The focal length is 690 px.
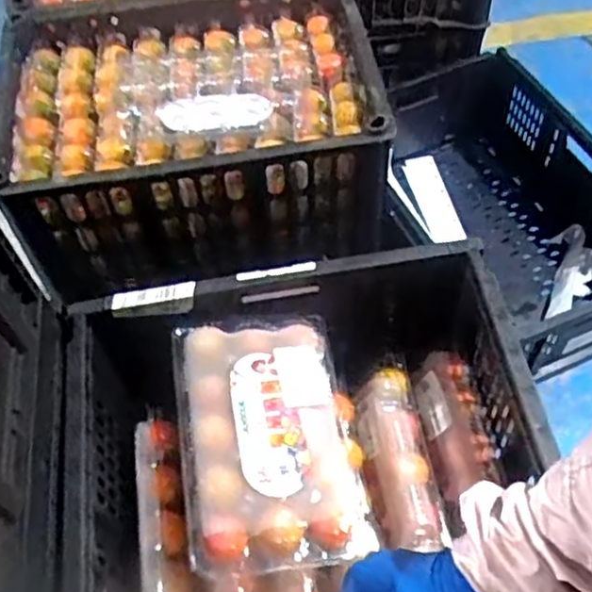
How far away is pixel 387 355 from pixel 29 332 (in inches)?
13.37

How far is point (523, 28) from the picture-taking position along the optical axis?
7.296ft

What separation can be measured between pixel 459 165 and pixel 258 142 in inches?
28.32

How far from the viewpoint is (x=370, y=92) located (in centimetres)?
81.5

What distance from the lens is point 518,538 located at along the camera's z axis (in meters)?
0.41

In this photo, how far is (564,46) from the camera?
2.04 m

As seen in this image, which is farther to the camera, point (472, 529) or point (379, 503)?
point (379, 503)

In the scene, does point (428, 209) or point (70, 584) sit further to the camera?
point (428, 209)

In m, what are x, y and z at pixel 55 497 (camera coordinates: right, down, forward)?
(-0.190, 0.159, 0.542)

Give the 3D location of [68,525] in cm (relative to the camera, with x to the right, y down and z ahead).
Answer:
(-17.9, 18.1, 54.0)

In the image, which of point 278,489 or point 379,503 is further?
point 379,503

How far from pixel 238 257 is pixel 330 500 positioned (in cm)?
41.9

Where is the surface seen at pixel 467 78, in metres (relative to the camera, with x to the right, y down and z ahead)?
(0.323, -0.410, 1.307)

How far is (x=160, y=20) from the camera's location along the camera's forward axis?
947mm

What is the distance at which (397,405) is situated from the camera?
2.204 ft

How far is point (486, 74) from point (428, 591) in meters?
1.07

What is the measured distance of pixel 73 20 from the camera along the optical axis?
912 mm

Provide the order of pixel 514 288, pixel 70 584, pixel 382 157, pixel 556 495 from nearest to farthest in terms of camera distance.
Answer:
1. pixel 556 495
2. pixel 70 584
3. pixel 382 157
4. pixel 514 288

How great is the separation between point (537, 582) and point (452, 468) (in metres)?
0.24

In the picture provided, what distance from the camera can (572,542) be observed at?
40.1cm

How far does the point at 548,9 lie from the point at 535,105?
52.89 inches

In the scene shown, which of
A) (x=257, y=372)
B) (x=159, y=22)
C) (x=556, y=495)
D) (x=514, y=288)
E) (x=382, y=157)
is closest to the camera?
(x=556, y=495)

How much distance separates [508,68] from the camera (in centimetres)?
127.9
